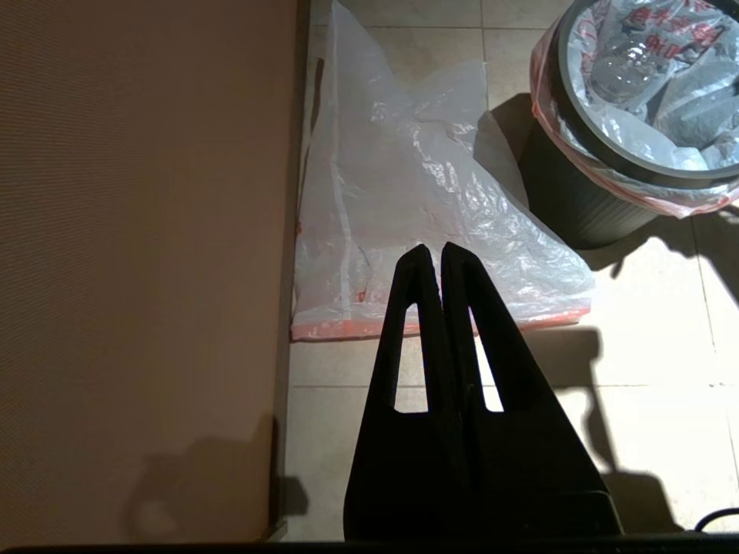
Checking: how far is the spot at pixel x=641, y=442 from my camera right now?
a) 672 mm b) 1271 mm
a
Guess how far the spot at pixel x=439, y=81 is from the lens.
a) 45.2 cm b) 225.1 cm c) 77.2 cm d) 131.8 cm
c
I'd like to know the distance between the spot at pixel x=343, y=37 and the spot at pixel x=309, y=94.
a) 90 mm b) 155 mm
b
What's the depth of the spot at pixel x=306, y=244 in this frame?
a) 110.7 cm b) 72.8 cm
b
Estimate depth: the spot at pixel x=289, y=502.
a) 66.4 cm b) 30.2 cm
a
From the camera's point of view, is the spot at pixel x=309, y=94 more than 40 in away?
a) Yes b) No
b
